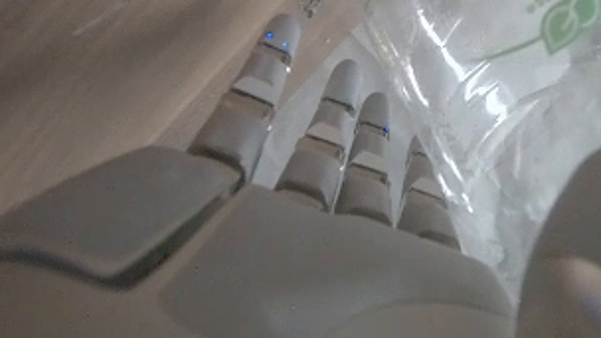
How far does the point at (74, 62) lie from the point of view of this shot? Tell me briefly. It's roughly 16.0 cm from the lens.
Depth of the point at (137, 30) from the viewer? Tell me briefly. It's about 17.1 cm away.
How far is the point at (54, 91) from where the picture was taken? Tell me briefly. Looks like 16.5 cm.
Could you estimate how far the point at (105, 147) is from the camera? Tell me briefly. Close to 24.1 cm.
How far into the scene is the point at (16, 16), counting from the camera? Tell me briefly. 12.4 cm from the camera.
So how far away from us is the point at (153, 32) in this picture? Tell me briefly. Looks like 18.2 cm.
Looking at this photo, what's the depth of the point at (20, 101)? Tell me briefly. Close to 15.6 cm.
